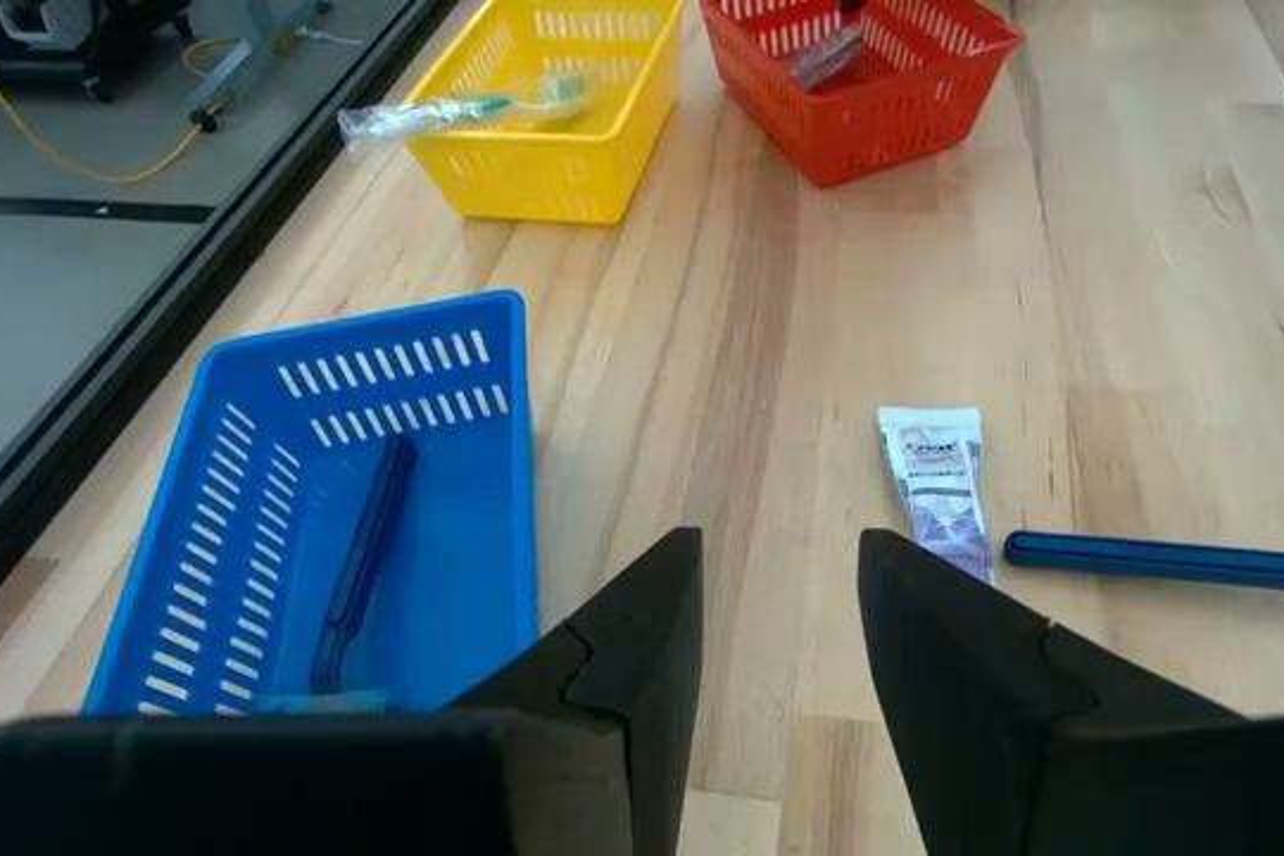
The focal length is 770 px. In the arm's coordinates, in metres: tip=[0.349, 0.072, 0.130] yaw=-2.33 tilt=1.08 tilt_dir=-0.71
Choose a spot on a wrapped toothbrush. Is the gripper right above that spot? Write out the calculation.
Wrapped toothbrush: at (460, 108)
Going straight down, the gripper lands at: (800, 834)
Error right in the image: about -0.135 m
Error up in the image: about 0.292 m
Image right, in the arm's axes = (cos(yaw), sin(yaw)) = (cos(-2.33), sin(-2.33)) = (-0.688, -0.725)
Image up, in the arm's axes = (-sin(yaw), cos(yaw)) = (0.725, -0.688)
Move = error right * image right + error up * image up = -0.135 * (-0.688, -0.725) + 0.292 * (0.725, -0.688) = (0.305, -0.103) m
Goal = tip + move = (0.349, 0.072) + (0.305, -0.103) = (0.654, -0.031) m
Length of the move = sqrt(0.305^2 + (-0.103)^2) = 0.322 m
Lined up (within 0.02 m)? 0.322 >= 0.02, so no
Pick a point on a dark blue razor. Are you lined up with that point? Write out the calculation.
Dark blue razor: at (1209, 564)
Going straight down, the gripper lands at: (800, 834)
Error right in the image: about 0.131 m
Error up in the image: about 0.069 m
Image right, in the arm's axes = (cos(yaw), sin(yaw)) = (cos(-2.33), sin(-2.33)) = (-0.688, -0.725)
Image up, in the arm's axes = (-sin(yaw), cos(yaw)) = (0.725, -0.688)
Move = error right * image right + error up * image up = 0.131 * (-0.688, -0.725) + 0.069 * (0.725, -0.688) = (-0.040, -0.142) m
Goal = tip + move = (0.349, 0.072) + (-0.040, -0.142) = (0.309, -0.070) m
Length of the move = sqrt((-0.040)^2 + (-0.142)^2) = 0.148 m
Lined up (within 0.02 m)? 0.148 >= 0.02, so no
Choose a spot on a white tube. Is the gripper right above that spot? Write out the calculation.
White tube: at (935, 479)
Going straight down, the gripper lands at: (800, 834)
Error right in the image: about 0.054 m
Error up in the image: about 0.103 m
Image right, in the arm's axes = (cos(yaw), sin(yaw)) = (cos(-2.33), sin(-2.33)) = (-0.688, -0.725)
Image up, in the arm's axes = (-sin(yaw), cos(yaw)) = (0.725, -0.688)
Move = error right * image right + error up * image up = 0.054 * (-0.688, -0.725) + 0.103 * (0.725, -0.688) = (0.038, -0.110) m
Goal = tip + move = (0.349, 0.072) + (0.038, -0.110) = (0.387, -0.038) m
Length of the move = sqrt(0.038^2 + (-0.110)^2) = 0.116 m
Lined up (within 0.02 m)? 0.116 >= 0.02, so no
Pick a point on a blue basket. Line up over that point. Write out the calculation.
Blue basket: at (307, 510)
Going straight down, the gripper lands at: (800, 834)
Error right in the image: about -0.174 m
Error up in the image: about 0.111 m
Image right, in the arm's axes = (cos(yaw), sin(yaw)) = (cos(-2.33), sin(-2.33)) = (-0.688, -0.725)
Image up, in the arm's axes = (-sin(yaw), cos(yaw)) = (0.725, -0.688)
Move = error right * image right + error up * image up = -0.174 * (-0.688, -0.725) + 0.111 * (0.725, -0.688) = (0.200, 0.050) m
Goal = tip + move = (0.349, 0.072) + (0.200, 0.050) = (0.549, 0.122) m
Length of the move = sqrt(0.200^2 + 0.050^2) = 0.206 m
Already lined up (within 0.02 m)? 0.206 >= 0.02, so no
